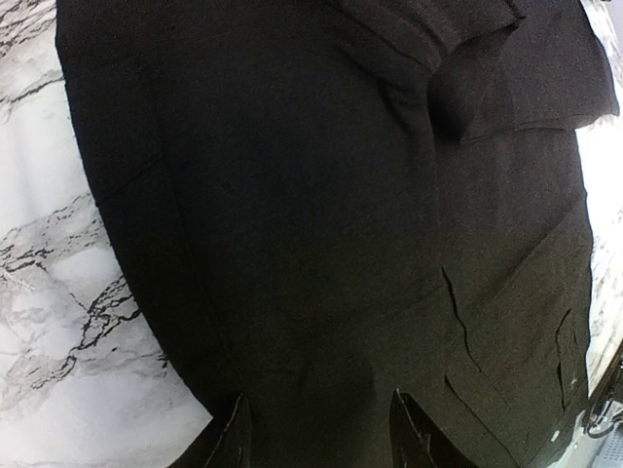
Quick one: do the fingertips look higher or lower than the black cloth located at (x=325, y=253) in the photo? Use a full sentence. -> The fingertips are lower in the photo.
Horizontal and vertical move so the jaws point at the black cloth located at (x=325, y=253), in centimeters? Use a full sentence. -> To aim the arm at the black cloth located at (x=325, y=253), jog it 0.1 cm to the right and 4.3 cm up.
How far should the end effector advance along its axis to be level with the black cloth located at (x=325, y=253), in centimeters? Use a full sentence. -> Moving straight along its axis, the tool tip reaches the level of the black cloth located at (x=325, y=253) after 2.6 cm.
